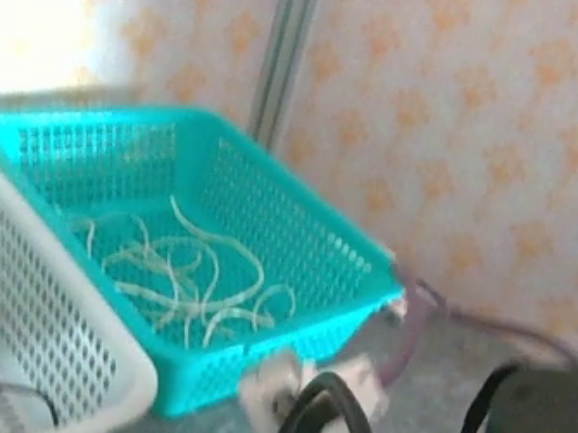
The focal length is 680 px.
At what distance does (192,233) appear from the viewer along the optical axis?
757mm

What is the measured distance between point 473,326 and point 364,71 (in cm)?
35.0

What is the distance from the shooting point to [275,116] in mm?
968

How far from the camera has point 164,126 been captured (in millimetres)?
767

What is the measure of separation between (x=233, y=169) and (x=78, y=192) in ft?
0.522

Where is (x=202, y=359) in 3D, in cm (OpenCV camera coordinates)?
(-5.6, 9.5, 45.2)

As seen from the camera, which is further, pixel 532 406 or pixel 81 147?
pixel 81 147

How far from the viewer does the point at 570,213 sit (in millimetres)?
724

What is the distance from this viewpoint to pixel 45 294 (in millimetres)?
504

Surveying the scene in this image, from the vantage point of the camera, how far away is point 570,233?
72.8 centimetres

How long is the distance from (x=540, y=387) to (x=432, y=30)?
2.065 feet

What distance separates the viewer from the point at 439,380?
2.145 ft

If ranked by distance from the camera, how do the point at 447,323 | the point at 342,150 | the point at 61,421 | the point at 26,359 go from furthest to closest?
the point at 342,150 → the point at 447,323 → the point at 26,359 → the point at 61,421

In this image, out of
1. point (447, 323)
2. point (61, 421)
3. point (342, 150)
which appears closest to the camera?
point (61, 421)

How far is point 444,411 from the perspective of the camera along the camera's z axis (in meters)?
0.617

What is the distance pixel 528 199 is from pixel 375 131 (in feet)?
0.731

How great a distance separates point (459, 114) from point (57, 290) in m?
0.500

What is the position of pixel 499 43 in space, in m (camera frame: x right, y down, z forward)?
(0.232, -0.190, 0.745)

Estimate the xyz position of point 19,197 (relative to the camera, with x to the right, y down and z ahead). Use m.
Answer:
(-0.204, -0.013, 0.553)

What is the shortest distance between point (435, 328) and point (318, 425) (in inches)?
19.74

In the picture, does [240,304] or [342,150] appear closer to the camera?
[240,304]

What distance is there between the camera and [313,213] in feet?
2.226
